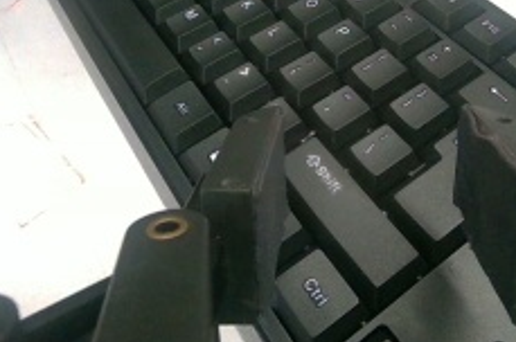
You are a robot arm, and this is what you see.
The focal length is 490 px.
In camera coordinates, the Ctrl key located at (316, 302) has a depth of 117 millimetres.
A straight line from the Ctrl key located at (316, 302) to the black keyboard located at (246, 1) would be 111 millimetres long.
The Ctrl key located at (316, 302) measures 17 millimetres across.
